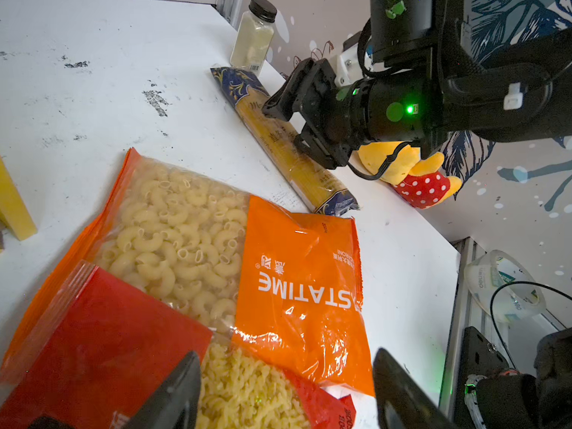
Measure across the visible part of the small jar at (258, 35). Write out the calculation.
Physical size ≈ 5.5 cm
Opposite edges: (238, 29), (271, 39)
Size in pixels = √((271 - 238)² + (39 - 29)²) = 34 px
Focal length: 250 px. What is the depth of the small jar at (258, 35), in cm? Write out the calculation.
Depth = focal length × physical size / size in pixels = 250 × 5.5 / 34 = 40.4 cm
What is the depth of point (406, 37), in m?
0.194
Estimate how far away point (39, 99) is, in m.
0.262
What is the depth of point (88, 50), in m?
0.326
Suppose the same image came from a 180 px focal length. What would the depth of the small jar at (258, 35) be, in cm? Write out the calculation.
Depth = focal length × physical size / size in pixels = 180 × 5.5 / 34 = 29.1 cm
